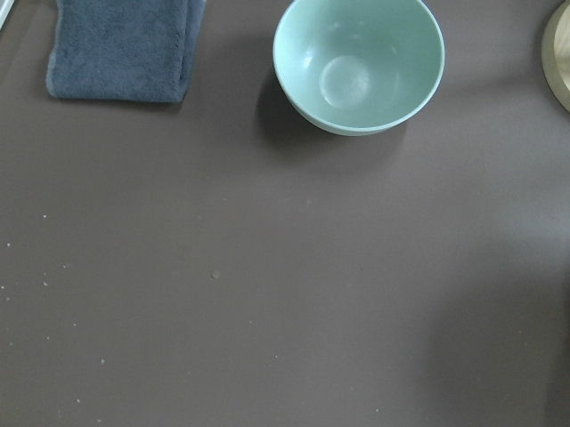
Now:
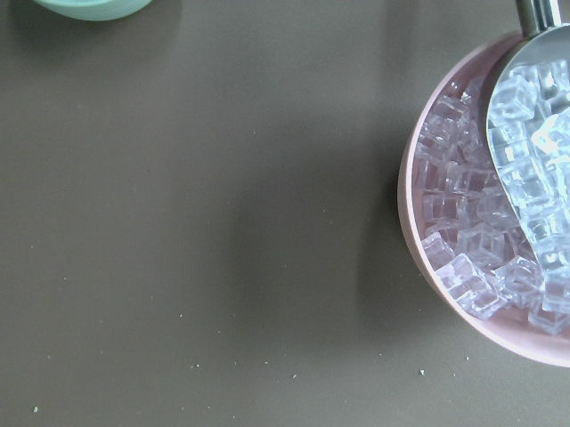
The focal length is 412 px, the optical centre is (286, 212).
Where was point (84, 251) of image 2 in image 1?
[297, 334]
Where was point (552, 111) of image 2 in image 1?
out of view
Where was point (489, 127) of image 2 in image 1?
out of view
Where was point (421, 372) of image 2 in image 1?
out of view
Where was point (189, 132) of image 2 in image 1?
[402, 238]
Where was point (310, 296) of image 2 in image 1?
[500, 412]
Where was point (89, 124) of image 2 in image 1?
[315, 219]
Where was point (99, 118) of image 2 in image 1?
[324, 215]
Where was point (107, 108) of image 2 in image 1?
[332, 206]
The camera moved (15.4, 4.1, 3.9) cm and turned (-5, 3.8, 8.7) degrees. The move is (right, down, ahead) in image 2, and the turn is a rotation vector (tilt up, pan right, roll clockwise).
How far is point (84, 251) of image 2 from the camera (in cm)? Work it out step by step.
Match in image 1: (297, 334)
Lens distortion: small
Corrected for the turn = (297, 334) rotated by (5, -3.8, -8.7) degrees = (285, 295)
Shift in x = 285 − 84 = 201 px
Pixels from centre = 285 − 286 = -1 px
Depth = (focal length × move right − pixels from centre × move ahead) ÷ shift = (412 × 15.4 − (-1) × 3.9) ÷ 201 = (6344.8 − (-3.9)) ÷ 201 = 6348.7 ÷ 201 = 31.6 cm
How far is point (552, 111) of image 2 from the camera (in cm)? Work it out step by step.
Match in image 1: out of view, so can't triangulate
Depth by eye ≈ 24.3 cm
